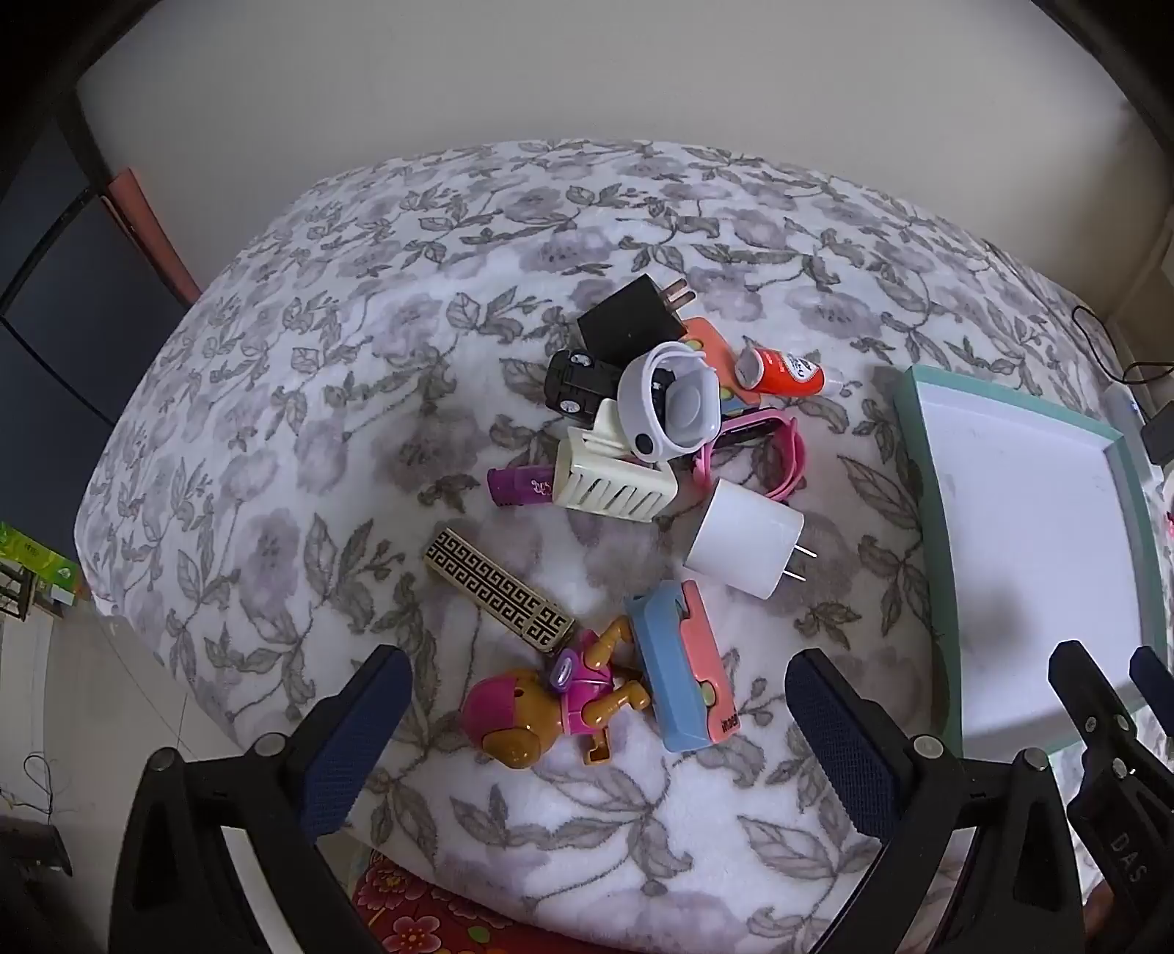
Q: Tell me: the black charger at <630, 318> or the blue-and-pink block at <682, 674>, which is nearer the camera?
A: blue-and-pink block
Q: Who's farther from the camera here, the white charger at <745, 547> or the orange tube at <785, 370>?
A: orange tube
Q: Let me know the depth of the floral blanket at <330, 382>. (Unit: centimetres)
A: 28.3
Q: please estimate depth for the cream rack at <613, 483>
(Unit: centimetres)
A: 19.3
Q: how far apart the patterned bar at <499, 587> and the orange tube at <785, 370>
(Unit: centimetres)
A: 17.7
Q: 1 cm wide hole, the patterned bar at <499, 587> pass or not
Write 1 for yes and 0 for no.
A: 0
